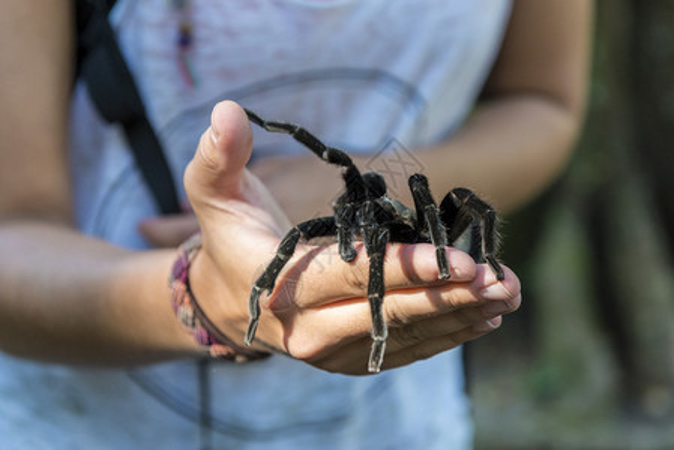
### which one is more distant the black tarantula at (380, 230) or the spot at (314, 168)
The spot at (314, 168).

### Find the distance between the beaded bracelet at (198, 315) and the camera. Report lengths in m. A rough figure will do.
Approx. 0.57 m.

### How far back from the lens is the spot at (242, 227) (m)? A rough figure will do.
Approx. 0.54 m.

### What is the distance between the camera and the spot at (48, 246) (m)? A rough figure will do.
Approx. 0.61 m.

